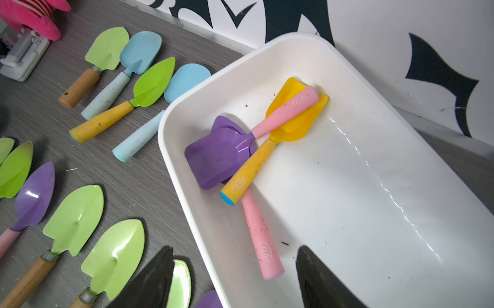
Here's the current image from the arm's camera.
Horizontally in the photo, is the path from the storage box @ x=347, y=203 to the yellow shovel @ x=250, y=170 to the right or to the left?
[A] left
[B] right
[A]
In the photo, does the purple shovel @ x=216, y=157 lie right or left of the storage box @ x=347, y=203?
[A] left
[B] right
[A]
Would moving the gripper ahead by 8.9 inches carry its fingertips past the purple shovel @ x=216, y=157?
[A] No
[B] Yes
[B]
